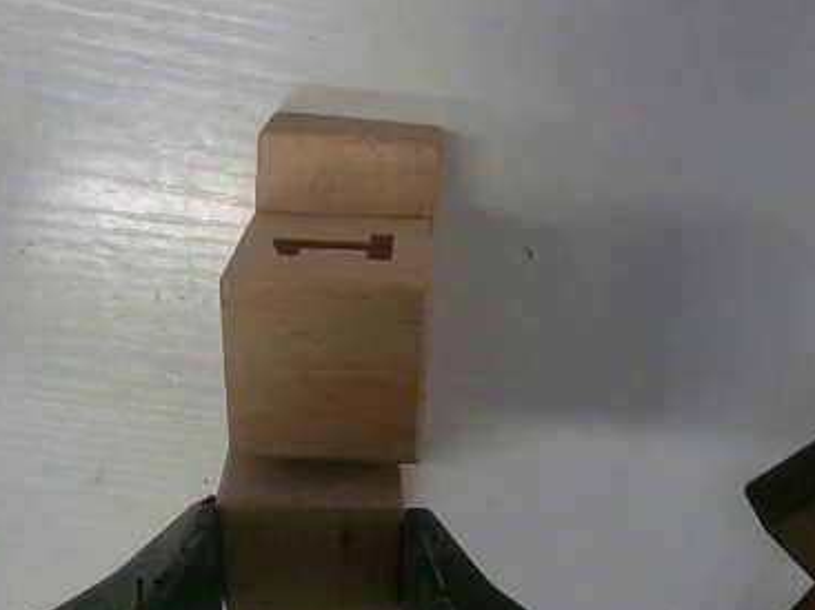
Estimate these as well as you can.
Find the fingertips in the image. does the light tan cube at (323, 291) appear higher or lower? In the image, the light tan cube at (323, 291) appears higher than the fingertips.
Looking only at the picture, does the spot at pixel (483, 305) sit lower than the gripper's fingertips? No.
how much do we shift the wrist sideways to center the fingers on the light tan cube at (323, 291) Roughly 0.1 inches right for the light tan cube at (323, 291).
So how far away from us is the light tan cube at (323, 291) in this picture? Its depth is about 4.8 inches.
